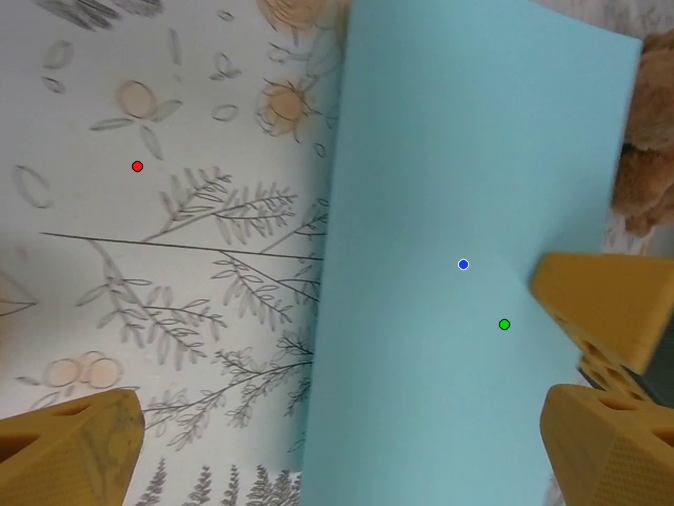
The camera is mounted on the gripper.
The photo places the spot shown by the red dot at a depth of 11 cm.
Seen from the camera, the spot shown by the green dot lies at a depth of 15 cm.
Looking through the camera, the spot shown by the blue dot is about 14 cm away.
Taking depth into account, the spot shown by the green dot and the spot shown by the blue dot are 3 cm apart.
